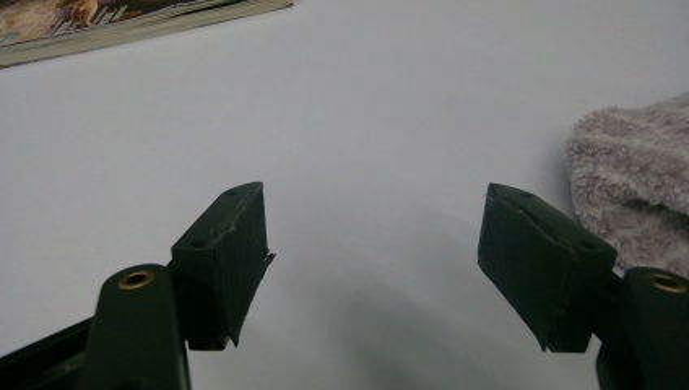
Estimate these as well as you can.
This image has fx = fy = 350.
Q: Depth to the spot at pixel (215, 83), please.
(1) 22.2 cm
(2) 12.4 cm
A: 1
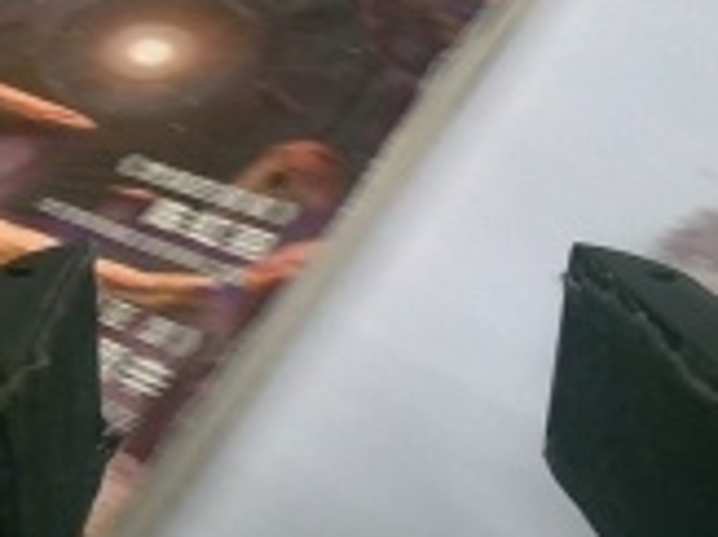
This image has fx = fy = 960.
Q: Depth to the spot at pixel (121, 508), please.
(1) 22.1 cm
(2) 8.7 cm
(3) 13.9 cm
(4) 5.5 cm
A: 3
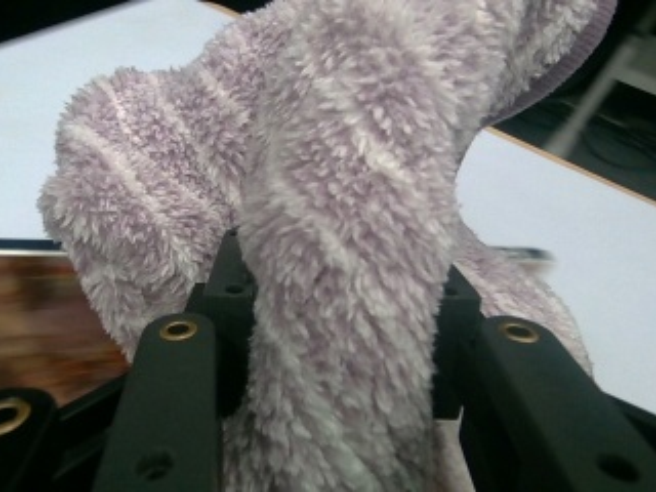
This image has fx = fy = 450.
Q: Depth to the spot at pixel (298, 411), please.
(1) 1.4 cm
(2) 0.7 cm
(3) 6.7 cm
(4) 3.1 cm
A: 3
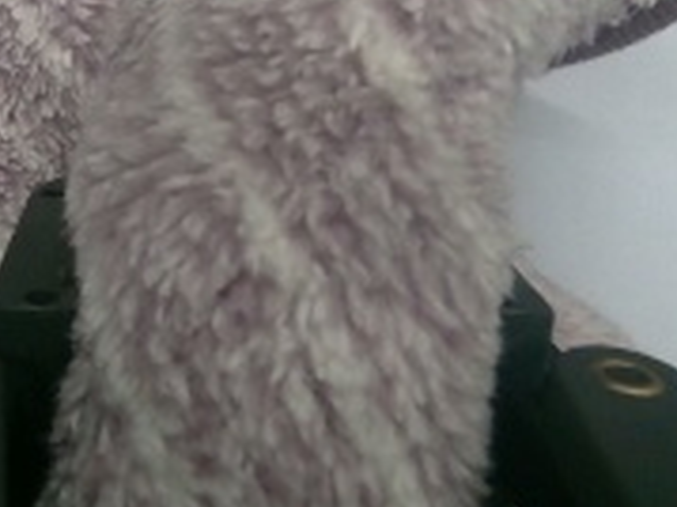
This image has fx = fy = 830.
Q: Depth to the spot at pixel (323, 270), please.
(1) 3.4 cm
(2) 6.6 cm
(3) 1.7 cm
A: 2
